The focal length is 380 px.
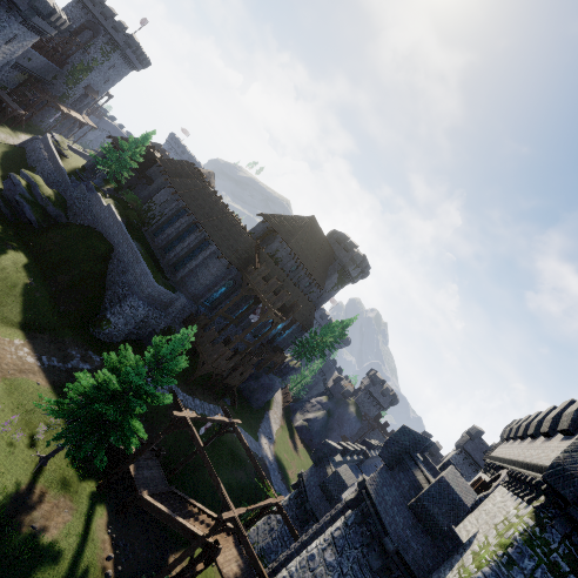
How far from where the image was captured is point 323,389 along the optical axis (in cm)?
7853

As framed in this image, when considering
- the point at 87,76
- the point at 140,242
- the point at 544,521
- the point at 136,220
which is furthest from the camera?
the point at 87,76

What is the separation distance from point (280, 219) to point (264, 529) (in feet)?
115

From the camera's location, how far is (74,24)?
64929 millimetres

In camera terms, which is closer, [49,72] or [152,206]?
[152,206]

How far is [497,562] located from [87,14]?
86.5 meters

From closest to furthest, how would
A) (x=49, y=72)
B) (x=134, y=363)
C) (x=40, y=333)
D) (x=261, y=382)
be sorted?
(x=134, y=363), (x=40, y=333), (x=261, y=382), (x=49, y=72)

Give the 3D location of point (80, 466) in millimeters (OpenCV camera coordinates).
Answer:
(-12309, 10553, 23983)

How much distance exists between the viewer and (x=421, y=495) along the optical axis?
46.7 ft

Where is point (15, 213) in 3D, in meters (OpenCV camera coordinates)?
(-27.83, -7.89, 40.69)

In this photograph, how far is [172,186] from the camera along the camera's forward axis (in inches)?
1809

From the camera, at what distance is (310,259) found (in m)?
54.3

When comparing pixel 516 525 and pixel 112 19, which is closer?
pixel 516 525

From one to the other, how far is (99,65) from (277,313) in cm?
5940

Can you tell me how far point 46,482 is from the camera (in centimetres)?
2180

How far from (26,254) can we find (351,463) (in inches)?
1420

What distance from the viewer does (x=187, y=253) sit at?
41.4 m

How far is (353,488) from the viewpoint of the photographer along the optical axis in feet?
108

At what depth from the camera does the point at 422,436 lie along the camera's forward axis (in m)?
17.0

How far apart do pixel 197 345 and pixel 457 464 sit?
4146cm

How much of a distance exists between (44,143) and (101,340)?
33959mm

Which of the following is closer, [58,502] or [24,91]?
[58,502]

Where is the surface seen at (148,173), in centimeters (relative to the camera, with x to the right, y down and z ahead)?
(-1941, -1629, 5368)
